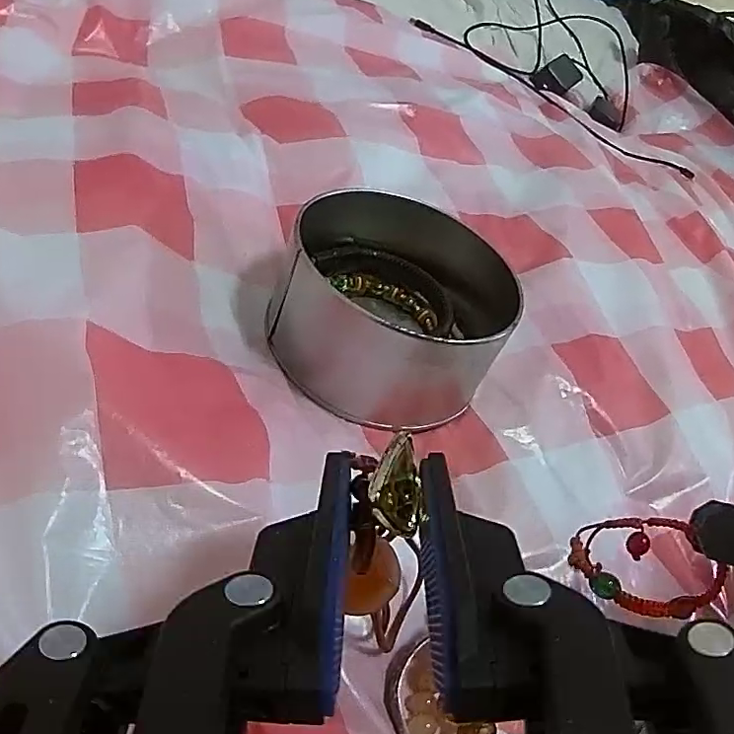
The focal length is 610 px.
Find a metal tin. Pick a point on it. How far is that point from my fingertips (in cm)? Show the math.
Where the fingertips would meet: at (375, 479), depth ≈ 13.1 cm
Metal tin: at (356, 356), depth ≈ 21.7 cm
Forward = object depth - fingertip depth = 21.7 - 13.1 = 8.6 cm
Right of the fingertips ≈ -0.7 cm
Down from the fingertips ≈ -2.2 cm
Distance = √(forward² + right² + down²) = √(8.6² + (-0.7)² + (-2.2)²) = 8.9 cm
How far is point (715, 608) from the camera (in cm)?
22.4
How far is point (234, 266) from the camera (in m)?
0.262
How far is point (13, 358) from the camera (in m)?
0.157
